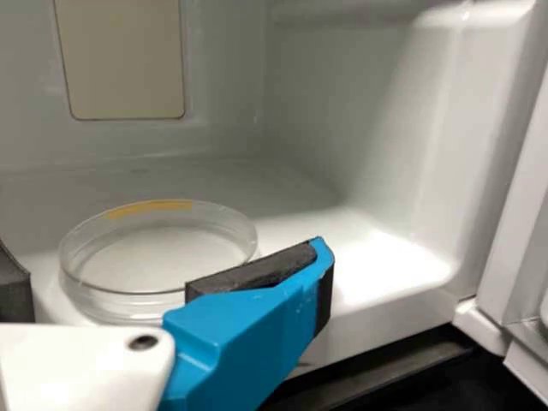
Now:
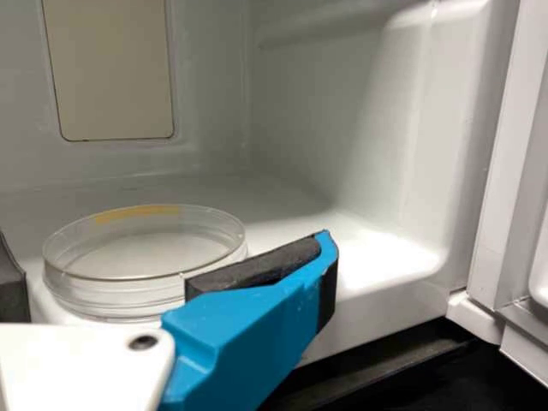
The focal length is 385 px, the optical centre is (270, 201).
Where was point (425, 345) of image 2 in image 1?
[429, 351]
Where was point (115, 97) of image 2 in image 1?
[125, 75]
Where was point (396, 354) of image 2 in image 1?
[401, 358]
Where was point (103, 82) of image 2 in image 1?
[113, 59]
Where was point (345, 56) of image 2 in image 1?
[367, 48]
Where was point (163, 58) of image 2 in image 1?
[175, 35]
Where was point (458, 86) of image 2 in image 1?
[486, 98]
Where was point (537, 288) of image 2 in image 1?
out of view
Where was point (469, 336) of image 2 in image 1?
[475, 343]
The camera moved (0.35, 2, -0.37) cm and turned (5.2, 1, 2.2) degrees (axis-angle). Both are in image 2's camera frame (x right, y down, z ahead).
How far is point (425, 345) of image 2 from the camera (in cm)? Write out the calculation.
Match in image 1: (429, 351)
Lens distortion: small
Corrected for the turn = (429, 351) rotated by (-5.2, -1, -2.2) degrees = (434, 385)
Parallax in y = 385 − 345 = 40 px
Pixels from centre = 385 − 201 = 184 px
Depth = (focal length × move down − pixels from centre × move ahead) / parallax = (385 × 2 − 184 × (-0.37)) / 40 = (770 − (-68.08)) / 40 = 838.08 / 40 = 21.0 cm
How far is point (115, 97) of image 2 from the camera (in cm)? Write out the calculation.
Match in image 1: (125, 75)
Lens distortion: small
Corrected for the turn = (125, 75) rotated by (-5.2, -1, -2.2) degrees = (117, 118)
Parallax in y = 118 − 97 = 21 px
Pixels from centre = 118 − 201 = -83 px
Depth = (focal length × move down − pixels from centre × move ahead) / parallax = (385 × 2 − (-83) × (-0.37)) / 21 = (770 − 30.71) / 21 = 739.29 / 21 = 35.2 cm
